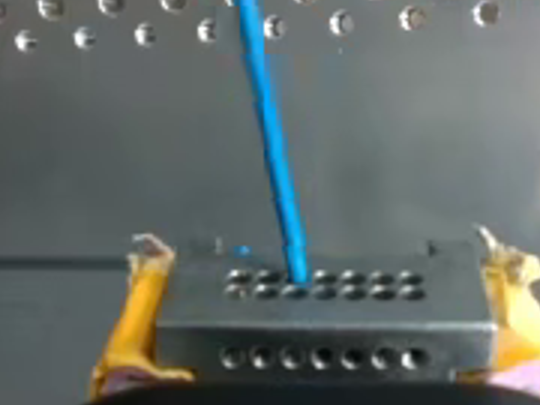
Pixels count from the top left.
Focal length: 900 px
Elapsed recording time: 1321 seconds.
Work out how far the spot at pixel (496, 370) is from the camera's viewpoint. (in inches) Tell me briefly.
Estimated at 4.4 inches.
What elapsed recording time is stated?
The stated elapsed recording time is 1321 seconds.
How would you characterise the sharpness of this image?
The image is somewhat blurry and lacks fine detail.
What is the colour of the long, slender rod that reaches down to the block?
Bright blue
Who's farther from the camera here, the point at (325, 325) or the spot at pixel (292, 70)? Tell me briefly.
Looks like the spot at pixel (292, 70).
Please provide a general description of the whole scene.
A grey block with rows of round holes sits between two worn gripper fingers in the lower part of the view. A long, slender rod extends from the top edge of the photo down to the upper face of the block. Behind them is a plain grey surface with rows of shiny round features along the top.
